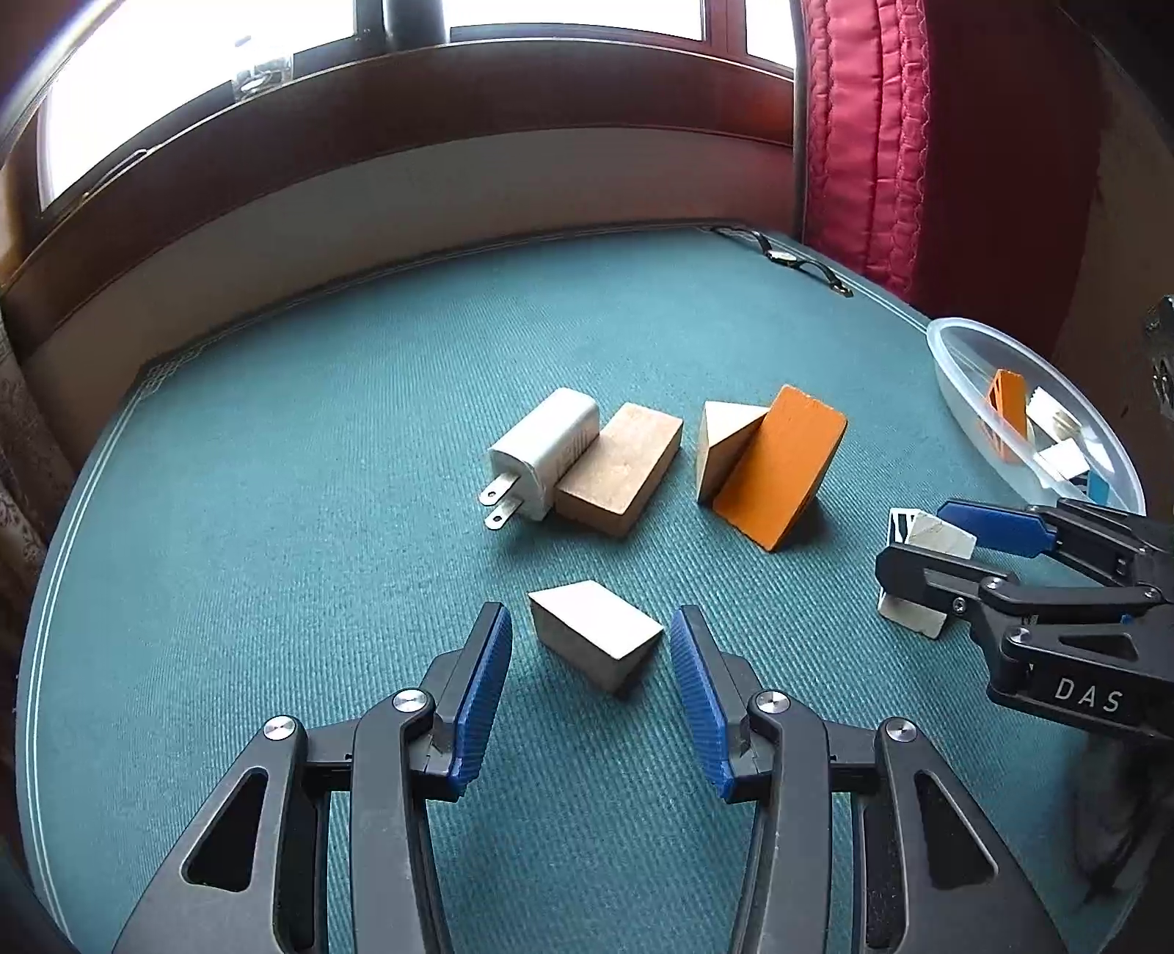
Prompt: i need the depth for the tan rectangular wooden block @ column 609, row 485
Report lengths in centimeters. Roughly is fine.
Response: 16 cm

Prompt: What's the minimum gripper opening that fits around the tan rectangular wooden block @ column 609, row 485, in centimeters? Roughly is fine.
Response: 3 cm

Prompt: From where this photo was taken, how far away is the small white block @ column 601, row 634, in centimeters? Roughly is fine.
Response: 11 cm

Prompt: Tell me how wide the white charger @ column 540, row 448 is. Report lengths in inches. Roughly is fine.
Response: 1 in

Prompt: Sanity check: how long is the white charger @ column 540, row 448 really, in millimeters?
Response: 60 mm

